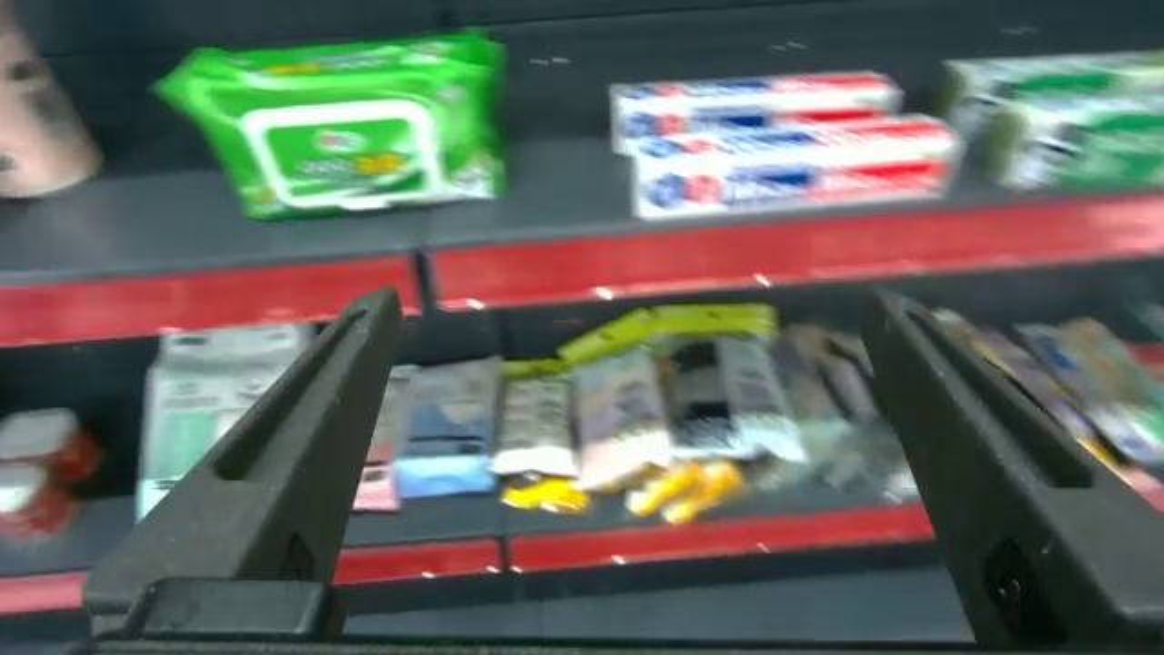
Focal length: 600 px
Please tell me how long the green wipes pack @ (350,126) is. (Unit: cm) Around 18.4 cm
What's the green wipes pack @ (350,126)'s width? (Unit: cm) Around 10.8 cm
